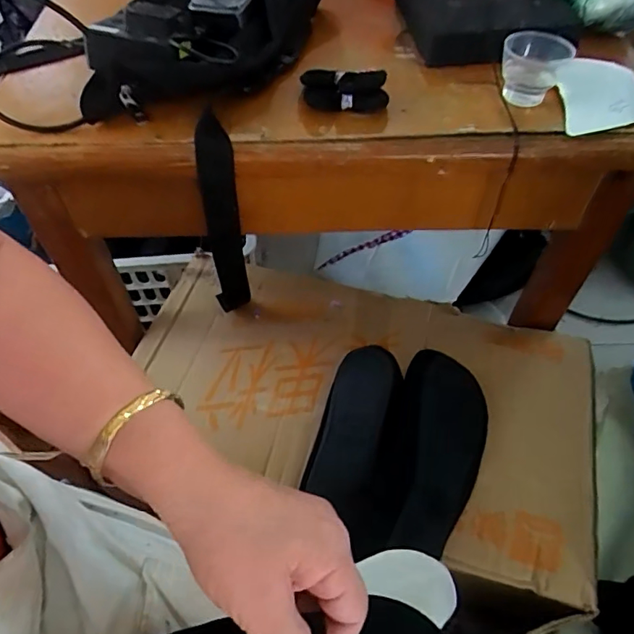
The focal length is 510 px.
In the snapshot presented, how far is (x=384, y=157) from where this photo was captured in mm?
429

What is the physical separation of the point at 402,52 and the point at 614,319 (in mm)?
808

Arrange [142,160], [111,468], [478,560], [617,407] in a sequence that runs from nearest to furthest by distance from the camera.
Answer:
[111,468] → [142,160] → [478,560] → [617,407]

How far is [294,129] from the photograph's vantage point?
435 millimetres

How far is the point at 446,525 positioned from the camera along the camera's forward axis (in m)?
0.486

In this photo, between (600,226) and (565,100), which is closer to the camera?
(565,100)

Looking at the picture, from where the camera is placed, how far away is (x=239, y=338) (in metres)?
0.640

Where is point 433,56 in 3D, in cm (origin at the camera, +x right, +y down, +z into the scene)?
(11.0, -24.6, 48.3)

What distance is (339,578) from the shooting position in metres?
0.248

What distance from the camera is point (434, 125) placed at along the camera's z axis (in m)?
0.439

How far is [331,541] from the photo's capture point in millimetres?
249

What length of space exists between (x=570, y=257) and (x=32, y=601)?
57.9cm

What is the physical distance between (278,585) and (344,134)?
339 mm

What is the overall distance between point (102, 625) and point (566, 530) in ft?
1.418

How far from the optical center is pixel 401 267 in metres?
0.976

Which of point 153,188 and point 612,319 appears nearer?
point 153,188

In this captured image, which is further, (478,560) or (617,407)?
(617,407)

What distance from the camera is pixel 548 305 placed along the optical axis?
639 millimetres

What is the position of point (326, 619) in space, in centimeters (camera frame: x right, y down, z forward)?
(0.5, 15.5, 26.3)

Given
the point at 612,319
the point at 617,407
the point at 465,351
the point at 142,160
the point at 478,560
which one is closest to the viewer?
the point at 142,160

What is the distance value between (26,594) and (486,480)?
415 millimetres

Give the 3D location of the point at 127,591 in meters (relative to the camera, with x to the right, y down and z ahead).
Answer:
(-0.126, 0.182, 0.340)

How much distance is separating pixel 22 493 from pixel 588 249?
0.586 m
